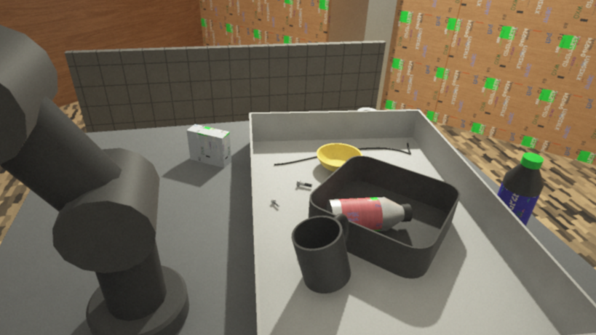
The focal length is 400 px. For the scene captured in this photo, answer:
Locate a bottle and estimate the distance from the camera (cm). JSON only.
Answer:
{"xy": [522, 187], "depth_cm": 63.1}

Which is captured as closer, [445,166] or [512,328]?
[512,328]

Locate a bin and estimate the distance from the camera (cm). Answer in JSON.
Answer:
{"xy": [399, 190], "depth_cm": 75.8}

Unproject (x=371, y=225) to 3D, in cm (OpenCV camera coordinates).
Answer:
(11.9, 9.4, 63.8)

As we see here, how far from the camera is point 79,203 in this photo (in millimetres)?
361

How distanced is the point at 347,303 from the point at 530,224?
1.292ft

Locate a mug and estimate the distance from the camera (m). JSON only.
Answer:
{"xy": [324, 261], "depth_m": 0.517}

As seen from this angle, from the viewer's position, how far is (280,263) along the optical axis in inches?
23.78

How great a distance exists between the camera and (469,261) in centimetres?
62.2

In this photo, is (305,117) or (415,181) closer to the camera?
(415,181)

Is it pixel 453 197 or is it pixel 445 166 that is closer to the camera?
pixel 453 197

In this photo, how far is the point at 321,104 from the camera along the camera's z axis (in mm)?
1317

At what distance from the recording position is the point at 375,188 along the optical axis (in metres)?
0.78

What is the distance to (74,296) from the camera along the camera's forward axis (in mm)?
543

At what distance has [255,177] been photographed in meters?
0.80

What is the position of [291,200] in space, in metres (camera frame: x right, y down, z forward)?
(-0.012, 0.061, 0.740)

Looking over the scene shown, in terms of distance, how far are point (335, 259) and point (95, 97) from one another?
0.93 meters

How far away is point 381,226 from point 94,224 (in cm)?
42.6

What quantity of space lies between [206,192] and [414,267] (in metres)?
0.40

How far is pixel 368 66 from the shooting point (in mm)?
1286
